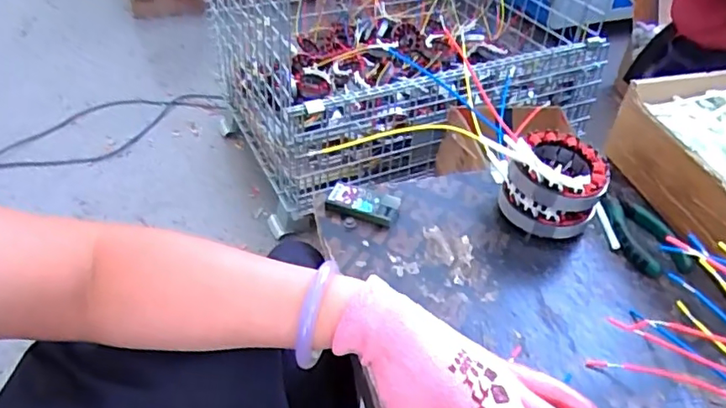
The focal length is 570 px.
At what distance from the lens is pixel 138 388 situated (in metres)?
0.369

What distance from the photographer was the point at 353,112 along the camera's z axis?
3.778 feet

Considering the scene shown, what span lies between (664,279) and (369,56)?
1019 millimetres

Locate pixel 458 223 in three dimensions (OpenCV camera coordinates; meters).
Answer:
(0.090, 0.019, 0.538)

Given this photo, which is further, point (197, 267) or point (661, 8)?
point (661, 8)

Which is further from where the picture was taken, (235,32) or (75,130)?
(75,130)

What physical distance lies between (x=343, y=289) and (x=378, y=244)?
164mm

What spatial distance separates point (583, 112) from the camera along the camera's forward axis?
1373mm

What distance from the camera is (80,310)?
351 millimetres

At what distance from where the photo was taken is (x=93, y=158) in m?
1.512

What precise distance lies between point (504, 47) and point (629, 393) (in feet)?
3.986

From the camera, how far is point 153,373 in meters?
0.374

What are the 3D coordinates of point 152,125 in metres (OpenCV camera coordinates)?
(-0.606, -0.226, 1.637)

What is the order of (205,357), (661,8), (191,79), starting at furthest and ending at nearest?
(191,79)
(661,8)
(205,357)

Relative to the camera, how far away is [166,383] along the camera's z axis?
372 millimetres

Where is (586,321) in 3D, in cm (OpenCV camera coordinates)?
(18.1, 9.5, 45.9)

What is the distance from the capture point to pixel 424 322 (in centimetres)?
35.0

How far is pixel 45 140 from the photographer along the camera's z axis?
1.579 meters

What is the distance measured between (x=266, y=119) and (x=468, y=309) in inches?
36.20

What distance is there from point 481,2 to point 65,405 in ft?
4.946

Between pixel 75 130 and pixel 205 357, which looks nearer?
pixel 205 357

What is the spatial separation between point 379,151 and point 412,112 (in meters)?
0.106

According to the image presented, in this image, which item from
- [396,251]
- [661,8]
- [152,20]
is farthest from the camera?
[152,20]
